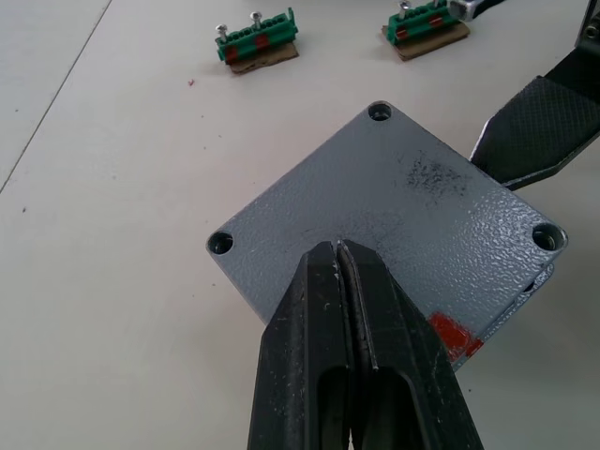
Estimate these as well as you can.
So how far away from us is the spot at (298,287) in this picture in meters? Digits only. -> 0.076
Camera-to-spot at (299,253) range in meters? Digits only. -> 0.108
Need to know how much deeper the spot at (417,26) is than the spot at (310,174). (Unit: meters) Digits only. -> 0.066
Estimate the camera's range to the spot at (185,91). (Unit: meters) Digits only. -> 0.199
